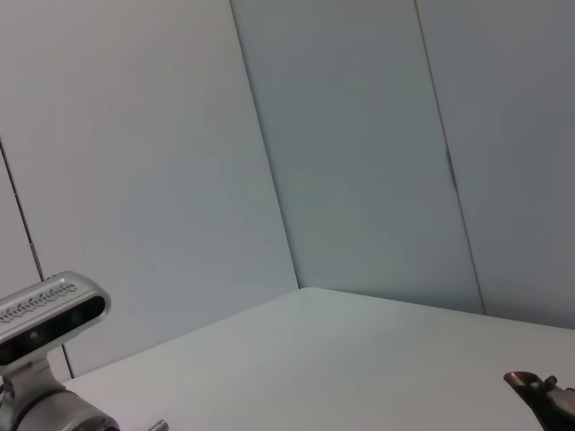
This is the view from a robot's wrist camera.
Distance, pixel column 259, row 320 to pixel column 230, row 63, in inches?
17.3 in
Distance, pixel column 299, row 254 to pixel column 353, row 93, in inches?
13.2 in
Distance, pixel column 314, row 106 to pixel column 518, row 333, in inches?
17.4 in
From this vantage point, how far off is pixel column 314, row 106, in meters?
0.839 m
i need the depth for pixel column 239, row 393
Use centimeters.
59.5 cm
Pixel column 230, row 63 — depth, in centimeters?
94.2 cm
